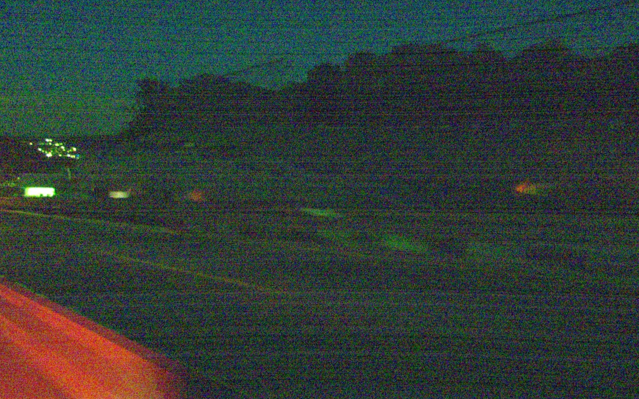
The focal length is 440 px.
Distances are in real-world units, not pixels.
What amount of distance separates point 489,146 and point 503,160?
435 inches

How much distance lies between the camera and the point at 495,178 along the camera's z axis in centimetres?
6080

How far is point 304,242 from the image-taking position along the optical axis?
436 inches

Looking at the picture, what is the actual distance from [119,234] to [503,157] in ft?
205

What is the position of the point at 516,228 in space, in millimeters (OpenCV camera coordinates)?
(3440, 483, 7686)

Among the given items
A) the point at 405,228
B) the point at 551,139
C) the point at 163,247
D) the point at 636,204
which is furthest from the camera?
the point at 551,139

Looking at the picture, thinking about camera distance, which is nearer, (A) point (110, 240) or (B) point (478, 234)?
(B) point (478, 234)

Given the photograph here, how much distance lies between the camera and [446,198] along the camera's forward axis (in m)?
60.5

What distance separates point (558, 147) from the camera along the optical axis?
6728 centimetres

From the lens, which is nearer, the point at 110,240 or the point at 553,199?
the point at 110,240

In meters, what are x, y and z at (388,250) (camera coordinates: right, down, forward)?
(1.49, 1.05, 9.43)

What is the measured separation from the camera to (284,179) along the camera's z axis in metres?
77.7

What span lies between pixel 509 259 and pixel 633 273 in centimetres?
190

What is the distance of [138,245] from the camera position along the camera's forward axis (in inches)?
446

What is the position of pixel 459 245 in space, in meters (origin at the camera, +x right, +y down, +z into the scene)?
(3.01, 0.97, 9.47)

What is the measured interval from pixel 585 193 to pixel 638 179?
221 inches

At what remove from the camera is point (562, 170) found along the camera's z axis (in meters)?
57.3

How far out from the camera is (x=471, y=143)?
257ft

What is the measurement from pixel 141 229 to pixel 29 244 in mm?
4430

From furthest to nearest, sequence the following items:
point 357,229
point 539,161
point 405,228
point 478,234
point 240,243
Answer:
point 539,161, point 240,243, point 357,229, point 405,228, point 478,234

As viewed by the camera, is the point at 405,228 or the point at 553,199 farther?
the point at 553,199

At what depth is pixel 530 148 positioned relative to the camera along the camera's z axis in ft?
229

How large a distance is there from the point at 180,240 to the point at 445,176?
5921 cm
